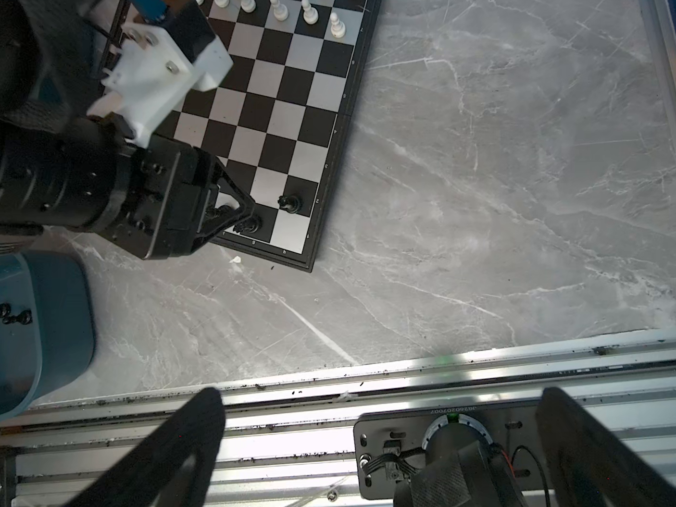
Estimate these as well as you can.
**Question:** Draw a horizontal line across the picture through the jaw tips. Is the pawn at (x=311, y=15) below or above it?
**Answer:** The pawn at (x=311, y=15) appears above the jaw tips in the picture.

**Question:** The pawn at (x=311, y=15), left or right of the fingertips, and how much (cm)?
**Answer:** 7cm left to line up with the pawn at (x=311, y=15).

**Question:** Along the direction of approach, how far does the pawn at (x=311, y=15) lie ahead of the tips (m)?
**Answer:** Roughly 0.34m.

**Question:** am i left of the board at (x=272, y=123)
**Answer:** no

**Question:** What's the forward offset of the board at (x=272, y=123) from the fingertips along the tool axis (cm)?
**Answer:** Looks like 30cm.

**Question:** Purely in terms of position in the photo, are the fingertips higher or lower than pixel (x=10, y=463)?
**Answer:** The fingertips are higher in the photo.

